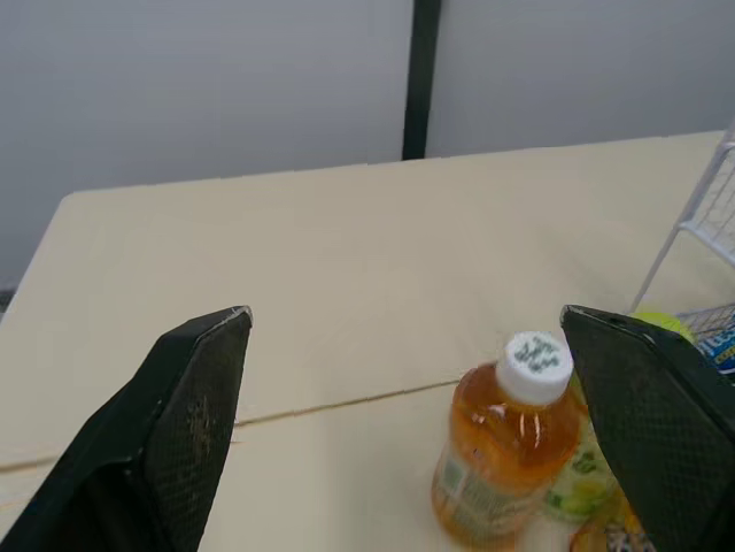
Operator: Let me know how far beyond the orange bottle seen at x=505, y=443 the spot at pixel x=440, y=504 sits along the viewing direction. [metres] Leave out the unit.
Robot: 0.062
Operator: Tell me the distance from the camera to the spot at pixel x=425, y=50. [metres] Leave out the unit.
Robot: 0.723
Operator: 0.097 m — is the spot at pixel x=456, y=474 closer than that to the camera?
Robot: no
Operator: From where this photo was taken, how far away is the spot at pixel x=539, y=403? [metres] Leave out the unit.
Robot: 0.196
